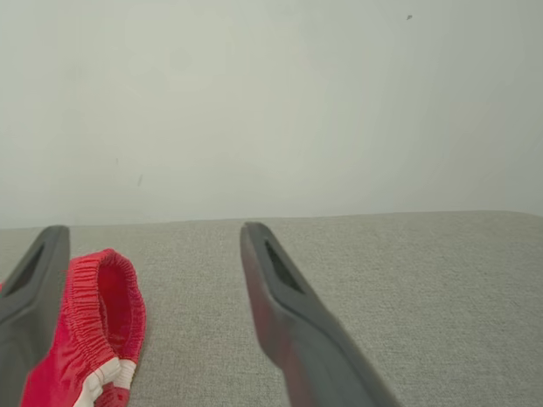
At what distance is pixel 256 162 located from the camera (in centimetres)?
64.9

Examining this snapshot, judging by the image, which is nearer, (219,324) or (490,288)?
(219,324)

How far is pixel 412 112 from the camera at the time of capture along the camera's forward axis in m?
0.64

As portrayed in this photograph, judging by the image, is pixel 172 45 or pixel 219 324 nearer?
pixel 219 324

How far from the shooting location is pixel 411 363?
288mm

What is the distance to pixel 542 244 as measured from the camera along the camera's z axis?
452mm

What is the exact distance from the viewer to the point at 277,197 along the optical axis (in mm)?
670

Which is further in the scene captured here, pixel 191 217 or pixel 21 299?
pixel 191 217

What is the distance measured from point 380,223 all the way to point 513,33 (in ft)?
1.04

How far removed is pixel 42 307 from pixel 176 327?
24.0cm

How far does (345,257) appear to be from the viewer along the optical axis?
0.41 meters

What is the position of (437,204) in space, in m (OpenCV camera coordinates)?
(0.232, 0.004, 0.683)

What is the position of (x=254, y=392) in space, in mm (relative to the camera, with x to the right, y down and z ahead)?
(-10, 116, 260)

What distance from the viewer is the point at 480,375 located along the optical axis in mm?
283

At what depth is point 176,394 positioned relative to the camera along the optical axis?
25.4 centimetres

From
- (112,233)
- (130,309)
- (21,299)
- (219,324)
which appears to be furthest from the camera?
(112,233)

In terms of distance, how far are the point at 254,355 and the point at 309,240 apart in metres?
0.18

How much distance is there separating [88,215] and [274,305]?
0.65m

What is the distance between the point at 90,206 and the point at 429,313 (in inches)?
20.56

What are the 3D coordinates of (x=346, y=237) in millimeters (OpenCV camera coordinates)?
(72, 35, 450)

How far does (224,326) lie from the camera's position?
312 mm

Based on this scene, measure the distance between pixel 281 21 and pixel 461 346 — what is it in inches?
17.70

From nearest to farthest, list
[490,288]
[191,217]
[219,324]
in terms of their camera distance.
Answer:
[219,324] → [490,288] → [191,217]
